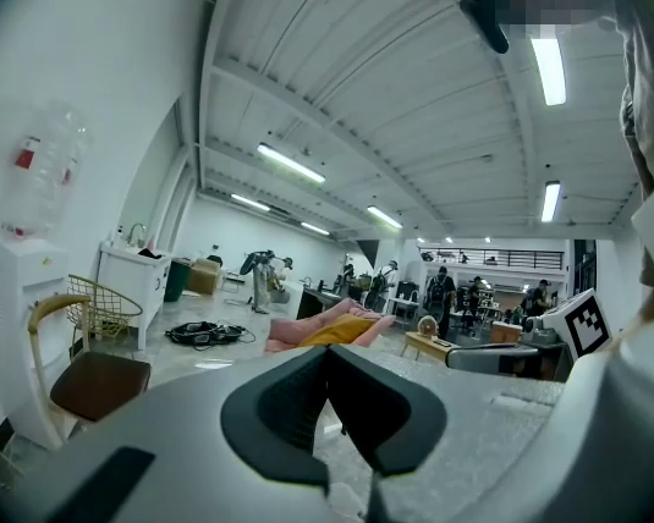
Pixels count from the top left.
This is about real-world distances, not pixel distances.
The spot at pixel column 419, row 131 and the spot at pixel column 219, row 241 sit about 5.55 metres from each other.
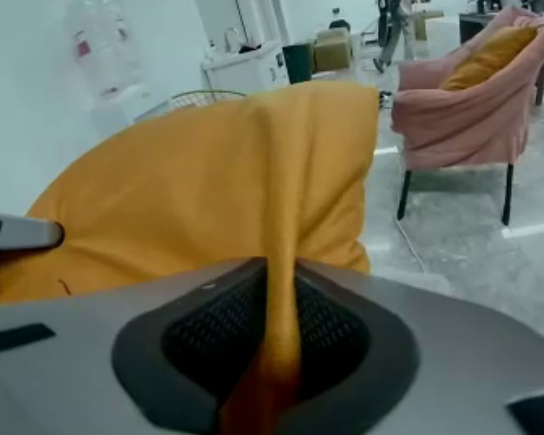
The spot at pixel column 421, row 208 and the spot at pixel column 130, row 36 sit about 1.62 metres from each other.
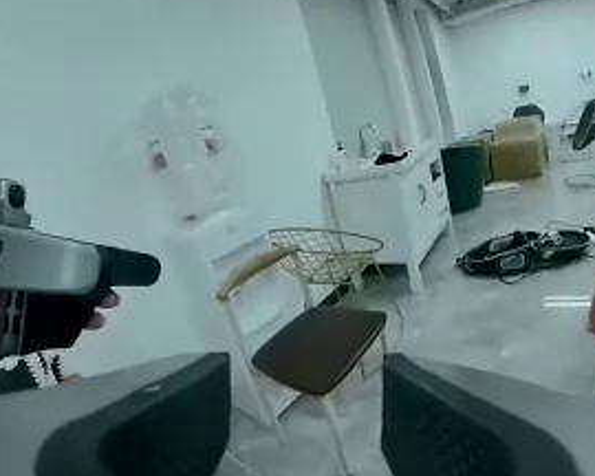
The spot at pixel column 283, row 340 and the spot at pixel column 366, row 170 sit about 1.14 metres from each other.
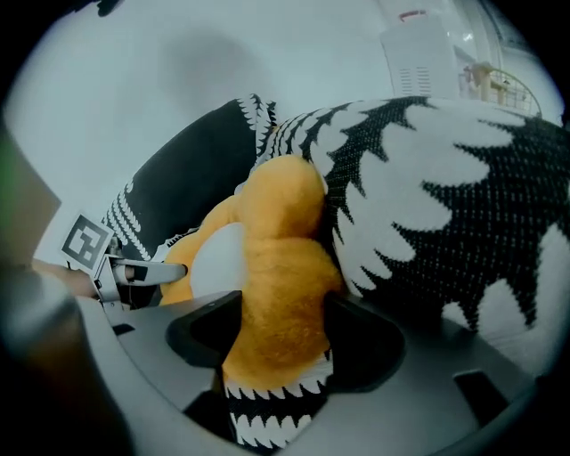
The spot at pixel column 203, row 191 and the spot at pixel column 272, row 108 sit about 0.32 metres from each other.
